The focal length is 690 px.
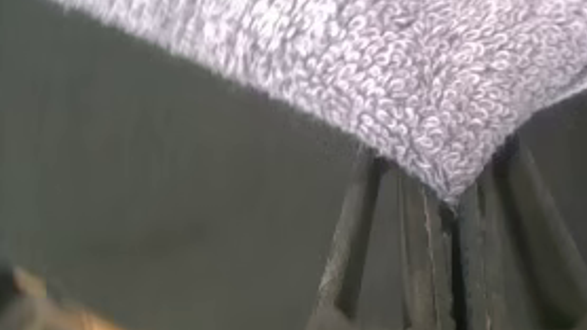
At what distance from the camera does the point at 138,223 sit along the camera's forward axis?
0.825 ft

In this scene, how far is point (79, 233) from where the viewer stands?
0.258 m

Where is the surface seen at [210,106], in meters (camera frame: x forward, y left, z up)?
(0.227, 0.026, 0.019)

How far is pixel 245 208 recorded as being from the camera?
0.241 metres

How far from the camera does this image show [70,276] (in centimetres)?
26.6

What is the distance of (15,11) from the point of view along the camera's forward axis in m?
0.226

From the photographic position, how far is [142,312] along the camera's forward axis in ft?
0.879

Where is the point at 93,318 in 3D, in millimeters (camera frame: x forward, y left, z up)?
(275, 75, -58)

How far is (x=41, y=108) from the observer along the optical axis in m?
0.239

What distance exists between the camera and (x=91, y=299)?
269mm

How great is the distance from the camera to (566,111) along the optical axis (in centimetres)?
20.3

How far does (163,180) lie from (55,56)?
53 mm

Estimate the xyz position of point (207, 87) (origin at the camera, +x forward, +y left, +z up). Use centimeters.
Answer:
(22.5, 2.7, 2.5)
